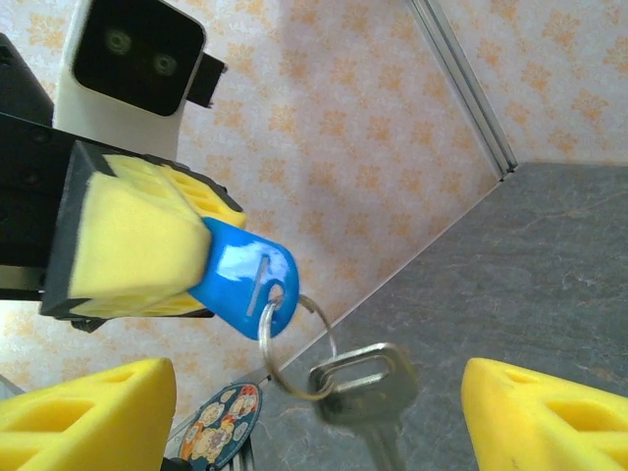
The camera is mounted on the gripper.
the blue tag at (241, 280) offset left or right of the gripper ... 0.7 inches to the left.
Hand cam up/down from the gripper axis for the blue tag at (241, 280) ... Up.
